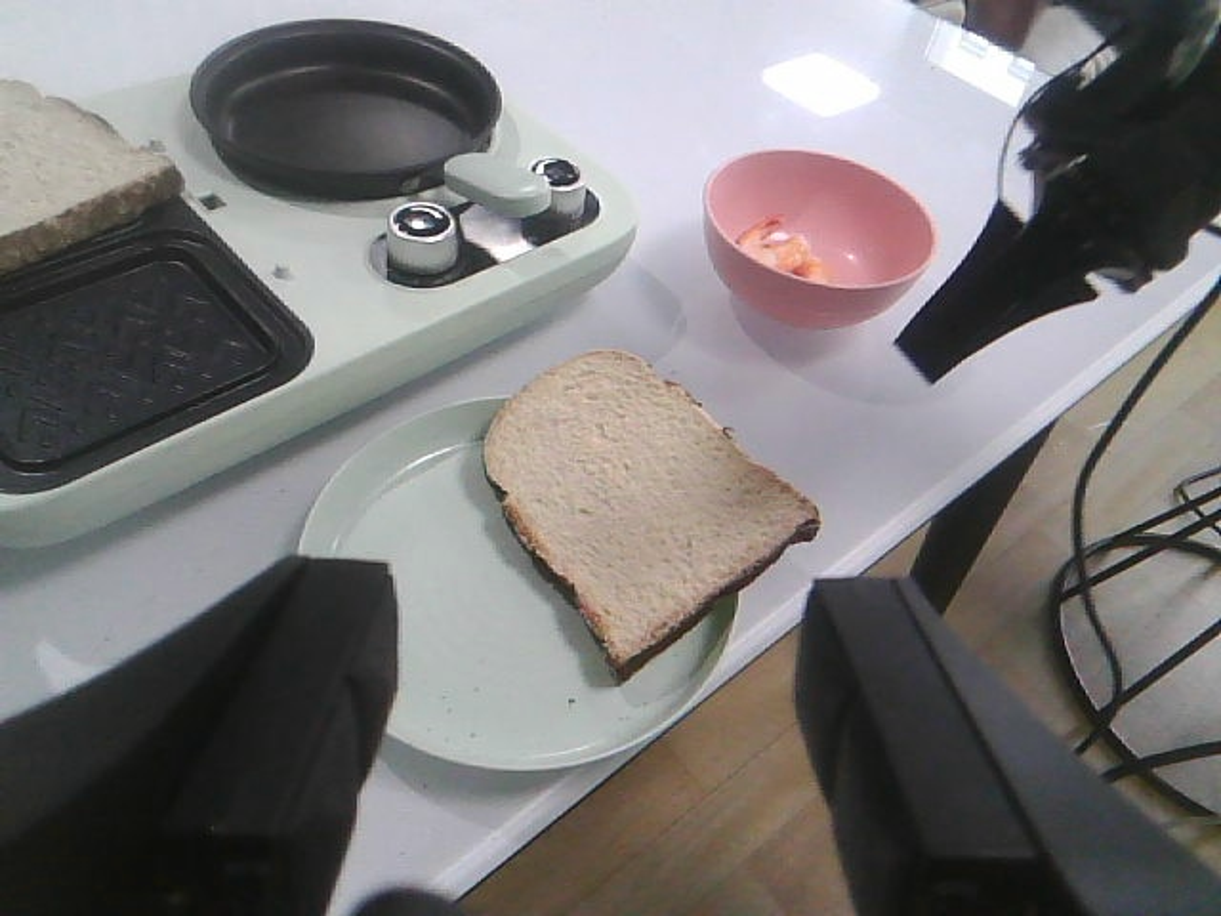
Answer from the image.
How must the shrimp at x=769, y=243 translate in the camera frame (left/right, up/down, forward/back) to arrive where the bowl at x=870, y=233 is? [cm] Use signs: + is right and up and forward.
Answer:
[6.2, 0.5, -0.1]
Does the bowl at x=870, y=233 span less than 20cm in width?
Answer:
yes
